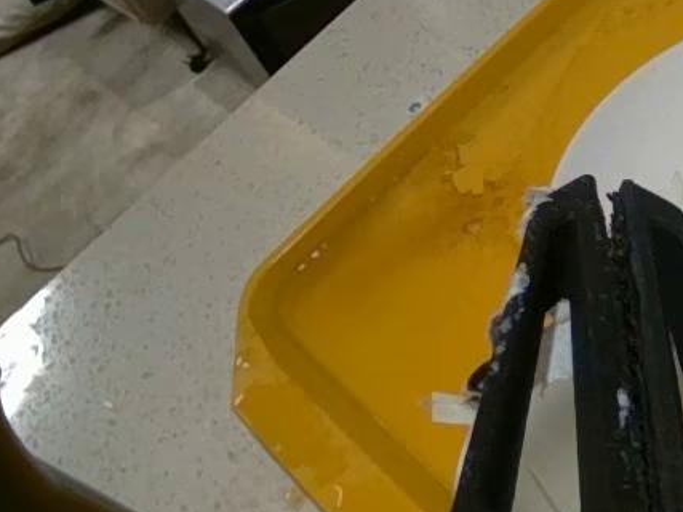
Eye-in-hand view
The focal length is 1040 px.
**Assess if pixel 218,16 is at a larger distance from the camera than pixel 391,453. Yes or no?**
Yes.

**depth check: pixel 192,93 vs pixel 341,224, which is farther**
Pixel 192,93.

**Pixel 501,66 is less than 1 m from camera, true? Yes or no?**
Yes.

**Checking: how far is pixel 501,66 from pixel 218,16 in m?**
1.259 m.

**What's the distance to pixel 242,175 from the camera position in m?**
0.542 m.

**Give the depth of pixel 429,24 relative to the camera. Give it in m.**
0.551 m.

